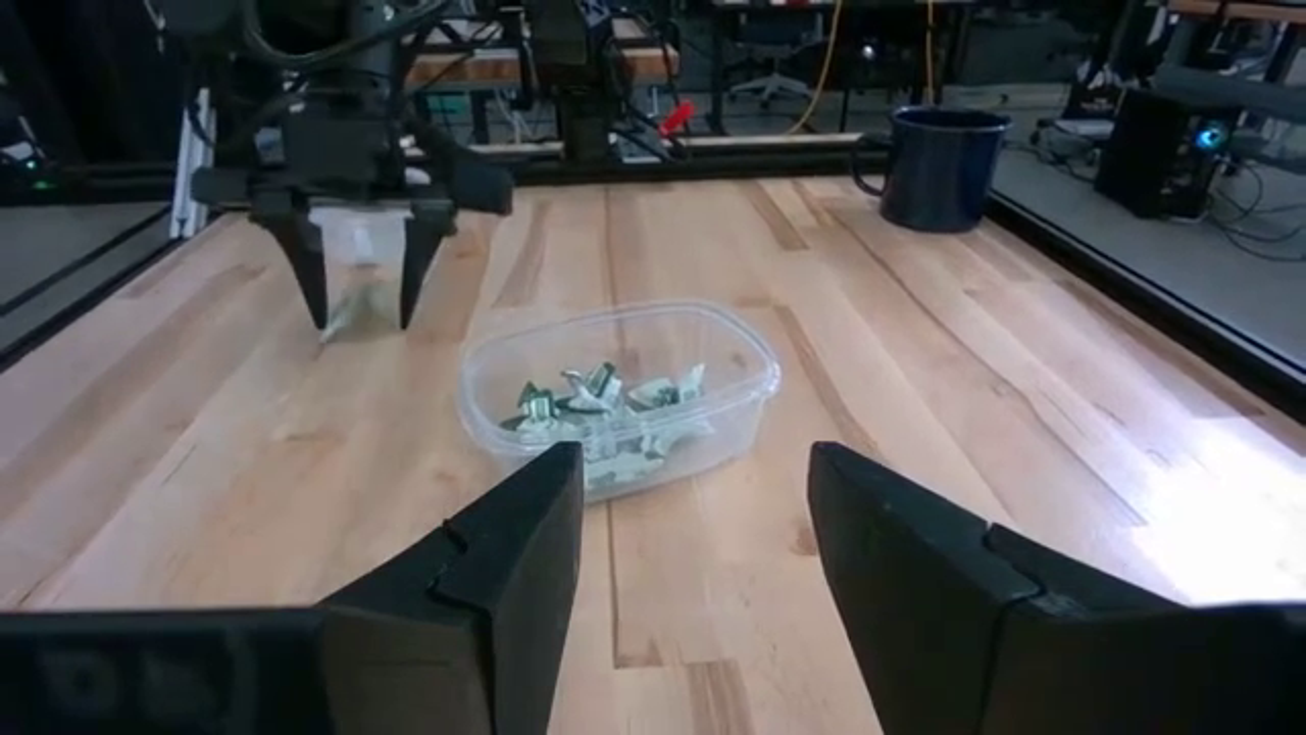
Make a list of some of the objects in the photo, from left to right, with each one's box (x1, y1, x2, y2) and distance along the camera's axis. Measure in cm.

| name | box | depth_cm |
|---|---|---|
| clear plastic container | [459, 302, 782, 502] | 34.0 |
| office chair | [726, 14, 820, 110] | 343.6 |
| dark blue mug | [849, 106, 1010, 233] | 55.2 |

